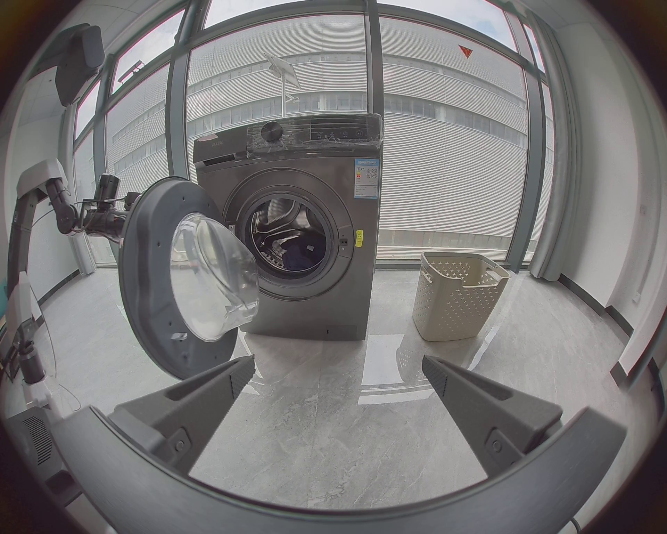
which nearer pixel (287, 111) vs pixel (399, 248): pixel (287, 111)
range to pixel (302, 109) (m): 0.945
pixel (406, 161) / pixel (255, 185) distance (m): 1.013
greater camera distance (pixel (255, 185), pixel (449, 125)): pixel (449, 125)
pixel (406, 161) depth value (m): 1.045
